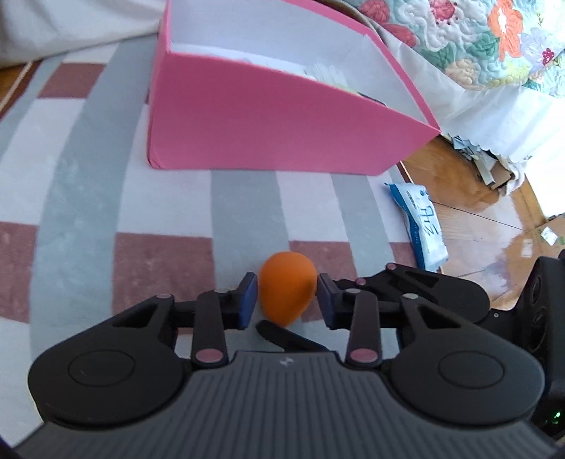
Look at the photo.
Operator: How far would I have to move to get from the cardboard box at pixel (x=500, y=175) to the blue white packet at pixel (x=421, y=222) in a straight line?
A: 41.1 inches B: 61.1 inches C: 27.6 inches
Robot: C
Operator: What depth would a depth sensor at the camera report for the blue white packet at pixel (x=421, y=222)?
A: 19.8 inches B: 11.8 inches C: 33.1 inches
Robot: B
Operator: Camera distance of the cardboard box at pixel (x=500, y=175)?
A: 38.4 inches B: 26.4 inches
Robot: B
